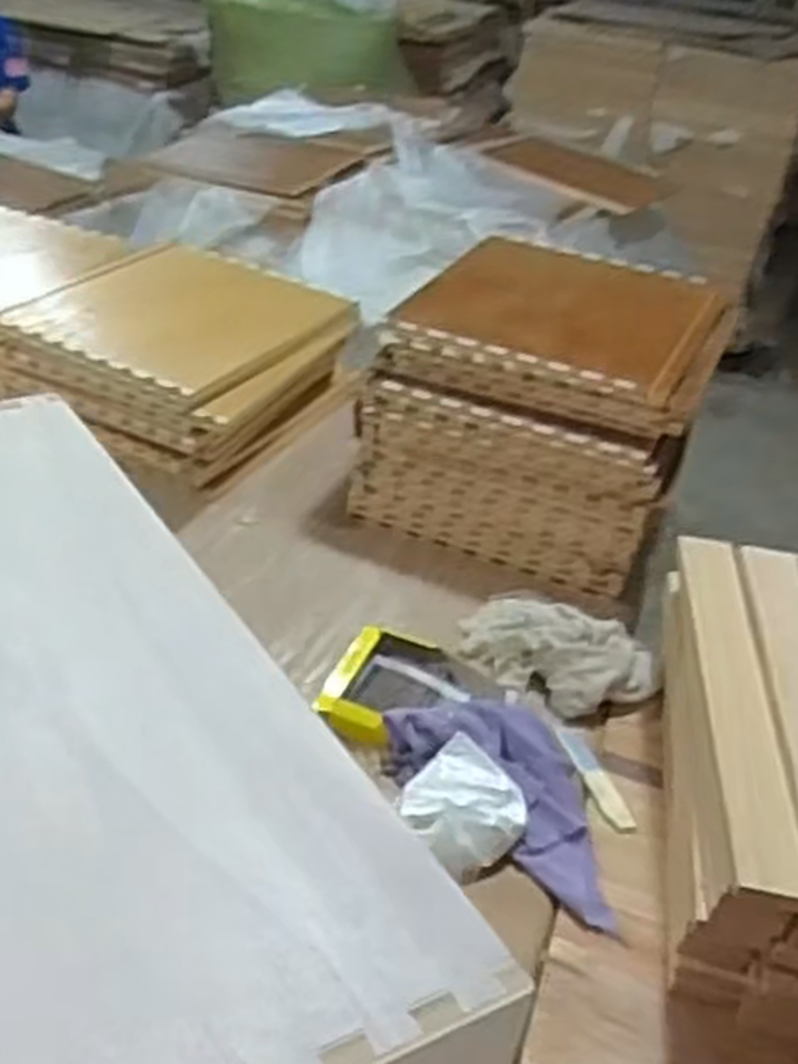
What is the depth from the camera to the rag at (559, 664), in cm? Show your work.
Opposite edges: (477, 608), (646, 700)
Actual size across the line of sight ≈ 16.8 cm
Size in the image = sqrt((646 - 477)^2 + (700 - 608)^2) = 192 px
Focal length ≈ 1130 px
Depth = focal length * actual size / size in the image = 1130 * 16.8 / 192 = 98.9 cm
